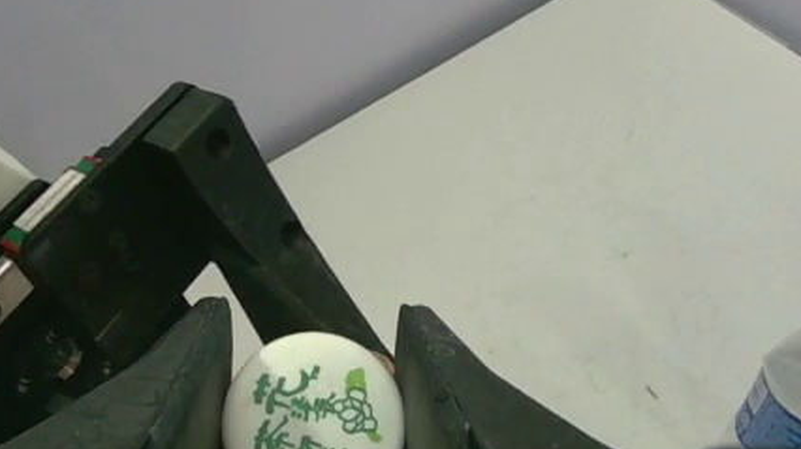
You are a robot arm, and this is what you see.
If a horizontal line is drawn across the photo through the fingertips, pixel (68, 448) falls below it.
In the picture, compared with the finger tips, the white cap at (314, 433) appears lower.
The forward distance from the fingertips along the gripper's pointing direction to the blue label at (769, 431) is 12.8 cm.
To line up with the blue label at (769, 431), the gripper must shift right.
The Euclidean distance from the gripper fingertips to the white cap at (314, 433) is 3.2 cm.
